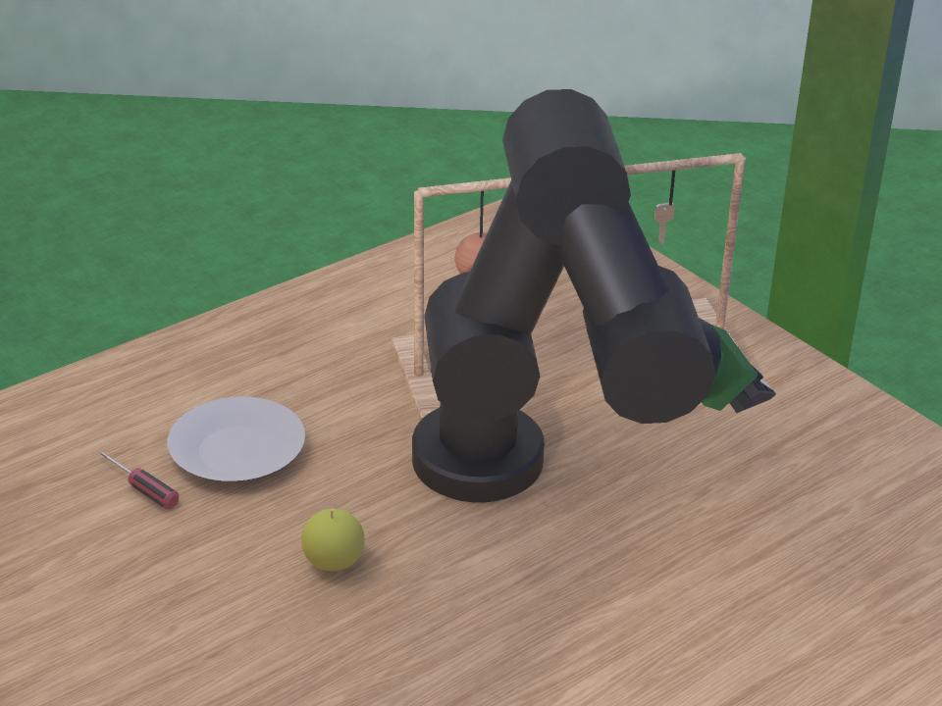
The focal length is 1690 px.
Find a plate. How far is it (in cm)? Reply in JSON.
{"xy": [235, 438], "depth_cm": 186.1}
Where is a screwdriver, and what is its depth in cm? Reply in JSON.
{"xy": [150, 485], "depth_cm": 176.7}
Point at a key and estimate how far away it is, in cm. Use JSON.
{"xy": [662, 218], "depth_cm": 191.3}
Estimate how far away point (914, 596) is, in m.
1.681
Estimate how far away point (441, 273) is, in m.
2.153
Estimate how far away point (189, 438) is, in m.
1.849
